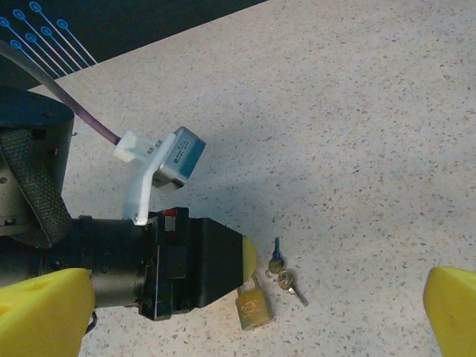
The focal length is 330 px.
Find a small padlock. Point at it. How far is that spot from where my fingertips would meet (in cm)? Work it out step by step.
Where the fingertips would meet: pixel (257, 286), depth ≈ 9.3 cm
Small padlock: pixel (252, 304), depth ≈ 25.9 cm
Ahead = object depth − fingertip depth = 25.9 − 9.3 = 16.6 cm
Right of the fingertips ≈ -0.1 cm
Down from the fingertips ≈ 7.6 cm
Distance = √(ahead² + right² + down²) = √(16.6² + (-0.1)² + 7.6²) = 18.3 cm
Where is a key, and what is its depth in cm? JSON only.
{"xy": [286, 284], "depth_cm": 26.6}
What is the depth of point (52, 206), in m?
0.16
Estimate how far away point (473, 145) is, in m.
0.27
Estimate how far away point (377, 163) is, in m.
0.30
